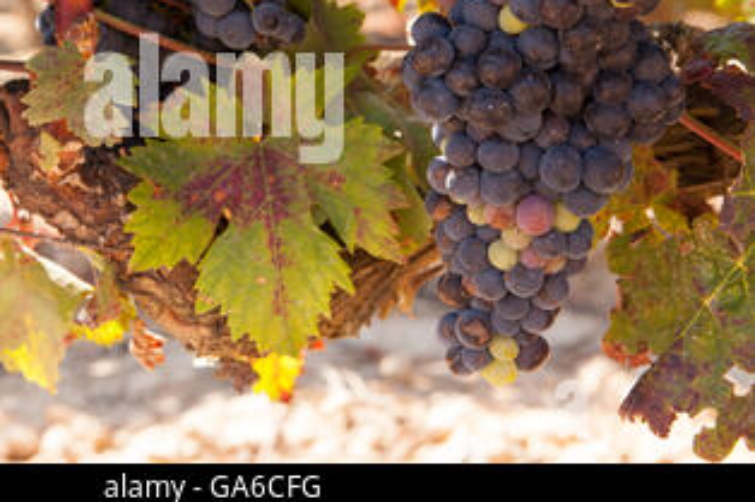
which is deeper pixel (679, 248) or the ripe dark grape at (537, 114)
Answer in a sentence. My answer is pixel (679, 248).
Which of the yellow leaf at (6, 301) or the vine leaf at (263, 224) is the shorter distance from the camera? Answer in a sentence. The vine leaf is in front.
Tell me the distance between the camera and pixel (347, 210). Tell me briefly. Depth: 68.5 centimeters.
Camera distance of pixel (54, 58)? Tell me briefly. Looks like 68.4 centimeters.
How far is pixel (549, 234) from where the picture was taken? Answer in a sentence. Its depth is about 63.5 centimeters.
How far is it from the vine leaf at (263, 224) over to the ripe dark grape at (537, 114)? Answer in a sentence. It's about 12.2 centimeters.
